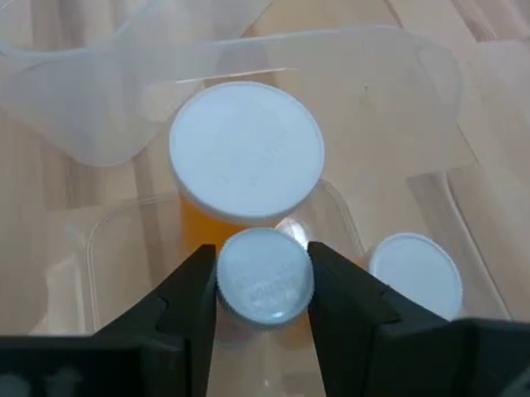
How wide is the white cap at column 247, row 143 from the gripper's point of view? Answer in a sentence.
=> The true width of the white cap at column 247, row 143 is 0.043 metres.
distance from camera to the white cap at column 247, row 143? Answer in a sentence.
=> Relative to the camera, the white cap at column 247, row 143 sits at a depth of 0.103 metres.
